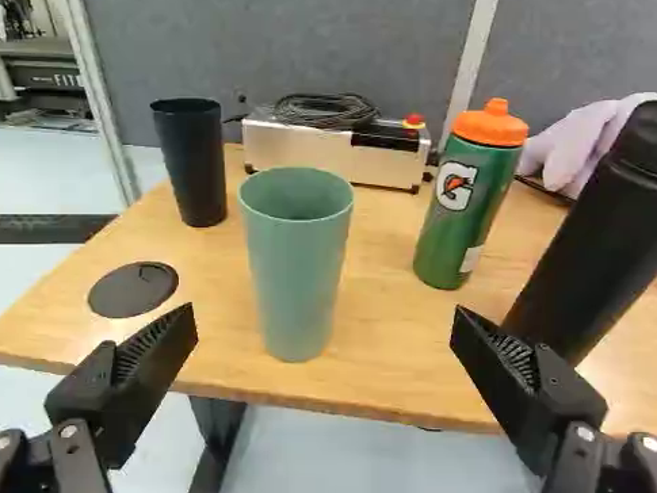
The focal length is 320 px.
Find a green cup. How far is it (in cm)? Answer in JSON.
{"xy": [295, 209], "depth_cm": 29.8}
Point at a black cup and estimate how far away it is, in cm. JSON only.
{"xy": [187, 123], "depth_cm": 39.2}
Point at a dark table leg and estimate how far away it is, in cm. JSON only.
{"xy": [218, 416], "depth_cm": 74.7}
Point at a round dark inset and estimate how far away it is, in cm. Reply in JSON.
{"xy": [130, 290], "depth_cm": 36.9}
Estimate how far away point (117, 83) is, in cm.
77.7
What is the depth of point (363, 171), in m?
0.607
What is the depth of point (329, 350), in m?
0.323
